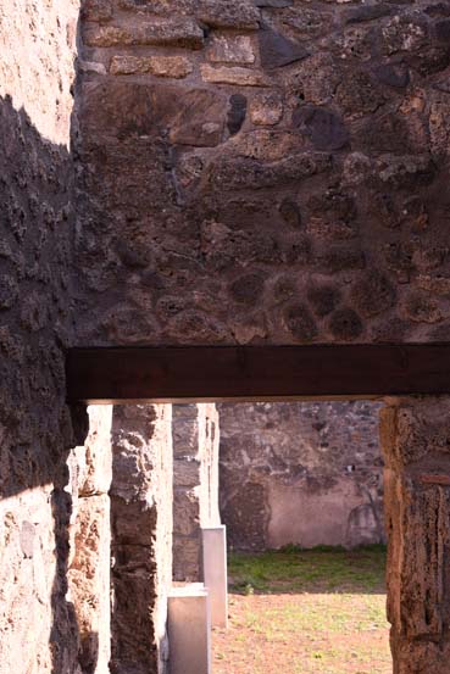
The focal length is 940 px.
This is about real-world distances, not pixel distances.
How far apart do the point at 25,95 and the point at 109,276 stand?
766mm

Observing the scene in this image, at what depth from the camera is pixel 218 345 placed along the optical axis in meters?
3.21

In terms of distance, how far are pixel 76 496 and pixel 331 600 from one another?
6.54 metres

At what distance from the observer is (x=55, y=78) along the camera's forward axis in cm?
301

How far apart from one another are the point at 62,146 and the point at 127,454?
8.13 ft

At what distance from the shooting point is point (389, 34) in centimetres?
340

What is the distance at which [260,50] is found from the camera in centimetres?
342

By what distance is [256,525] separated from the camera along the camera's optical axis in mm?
12064

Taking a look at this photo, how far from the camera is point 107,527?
393 centimetres

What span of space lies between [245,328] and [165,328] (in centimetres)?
27

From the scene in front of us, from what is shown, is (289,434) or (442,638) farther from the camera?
(289,434)

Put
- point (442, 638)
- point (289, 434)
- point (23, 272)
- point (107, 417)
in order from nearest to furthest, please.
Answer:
1. point (23, 272)
2. point (442, 638)
3. point (107, 417)
4. point (289, 434)

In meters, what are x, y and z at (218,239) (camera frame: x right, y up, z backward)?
(-0.02, 0.34, -3.28)

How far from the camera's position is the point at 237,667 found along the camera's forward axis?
24.2ft

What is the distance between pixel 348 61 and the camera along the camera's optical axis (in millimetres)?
3401

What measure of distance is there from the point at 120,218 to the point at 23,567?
125 cm

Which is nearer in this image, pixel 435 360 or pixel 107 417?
pixel 435 360

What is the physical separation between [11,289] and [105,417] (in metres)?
1.56

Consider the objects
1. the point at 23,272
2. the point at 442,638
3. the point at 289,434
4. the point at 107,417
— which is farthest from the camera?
the point at 289,434

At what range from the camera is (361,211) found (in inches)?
129

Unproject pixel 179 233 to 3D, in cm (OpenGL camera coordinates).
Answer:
(-15, 36, -329)

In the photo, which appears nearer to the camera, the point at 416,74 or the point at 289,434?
the point at 416,74

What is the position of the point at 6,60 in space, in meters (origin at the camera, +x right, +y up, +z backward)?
(-0.56, 0.71, -2.50)
